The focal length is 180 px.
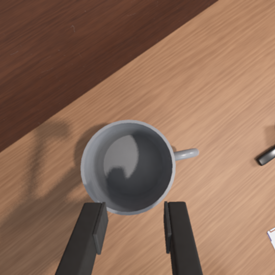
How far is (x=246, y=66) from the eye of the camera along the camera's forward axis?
0.281m

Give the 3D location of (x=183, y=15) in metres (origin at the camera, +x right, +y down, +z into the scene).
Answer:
(0.140, -0.371, 0.534)

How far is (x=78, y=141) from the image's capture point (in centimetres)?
27.3

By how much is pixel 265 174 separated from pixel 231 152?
6.2 centimetres

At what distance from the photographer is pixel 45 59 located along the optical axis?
0.363 m

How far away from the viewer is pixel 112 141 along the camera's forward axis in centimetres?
25.6

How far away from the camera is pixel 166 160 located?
218 mm

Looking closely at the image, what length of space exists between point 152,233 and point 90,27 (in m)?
0.387

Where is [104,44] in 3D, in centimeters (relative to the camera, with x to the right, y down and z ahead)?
(-7.7, -21.8, 42.8)

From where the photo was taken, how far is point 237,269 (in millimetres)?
244

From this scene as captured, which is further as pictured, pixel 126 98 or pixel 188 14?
pixel 188 14

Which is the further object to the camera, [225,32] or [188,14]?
[188,14]

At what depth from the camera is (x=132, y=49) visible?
52.1cm

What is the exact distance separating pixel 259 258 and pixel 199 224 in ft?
0.318

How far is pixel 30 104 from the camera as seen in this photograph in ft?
1.468

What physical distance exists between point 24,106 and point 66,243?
331 mm
